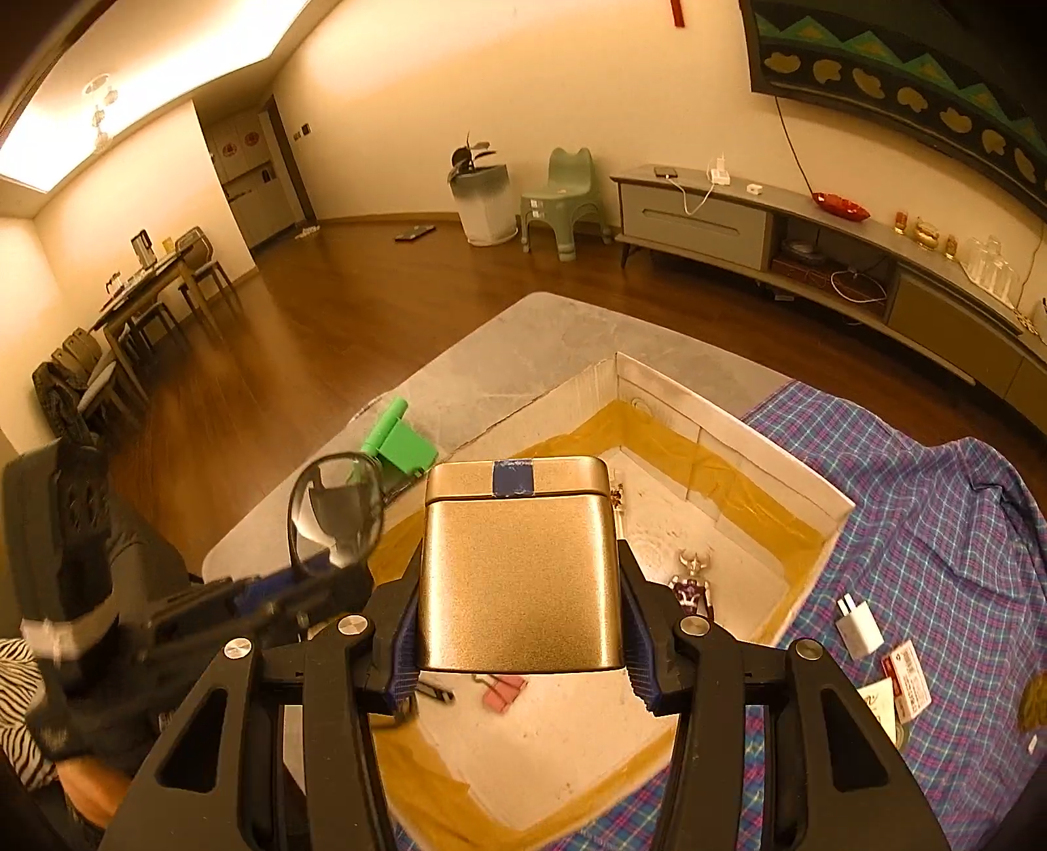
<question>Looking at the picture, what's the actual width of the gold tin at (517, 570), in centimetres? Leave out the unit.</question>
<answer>4</answer>
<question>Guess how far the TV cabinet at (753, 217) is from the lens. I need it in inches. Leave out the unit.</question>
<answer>41</answer>
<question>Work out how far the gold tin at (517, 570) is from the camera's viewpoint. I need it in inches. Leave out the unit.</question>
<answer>3</answer>
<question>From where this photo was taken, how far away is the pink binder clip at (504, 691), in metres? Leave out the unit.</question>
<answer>0.26</answer>
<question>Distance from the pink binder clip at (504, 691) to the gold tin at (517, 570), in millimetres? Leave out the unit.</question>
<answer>236</answer>
